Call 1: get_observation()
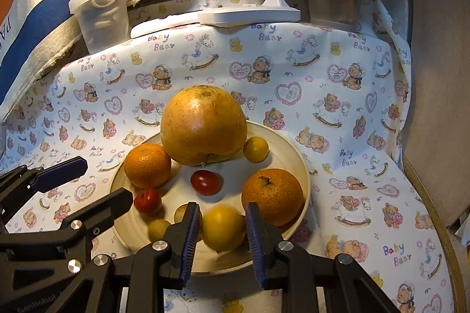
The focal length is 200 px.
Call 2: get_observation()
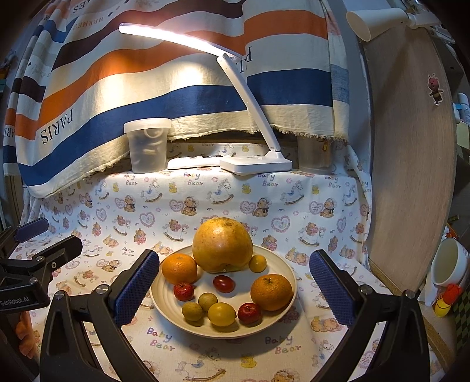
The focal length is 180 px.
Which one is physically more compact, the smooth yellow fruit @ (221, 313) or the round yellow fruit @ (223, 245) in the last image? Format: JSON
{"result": "smooth yellow fruit"}
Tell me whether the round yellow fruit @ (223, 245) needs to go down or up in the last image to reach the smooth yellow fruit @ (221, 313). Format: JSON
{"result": "down"}
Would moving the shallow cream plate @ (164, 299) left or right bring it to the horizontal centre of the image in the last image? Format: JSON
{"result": "right"}
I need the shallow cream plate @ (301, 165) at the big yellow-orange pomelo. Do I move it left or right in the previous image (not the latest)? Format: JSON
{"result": "left"}
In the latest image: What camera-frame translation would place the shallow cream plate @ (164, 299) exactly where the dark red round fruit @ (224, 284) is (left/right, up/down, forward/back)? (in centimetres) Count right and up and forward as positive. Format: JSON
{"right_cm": 7.6, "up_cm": 1.8, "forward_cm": 2.1}
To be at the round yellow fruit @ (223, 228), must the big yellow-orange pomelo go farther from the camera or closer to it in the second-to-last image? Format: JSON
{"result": "closer"}
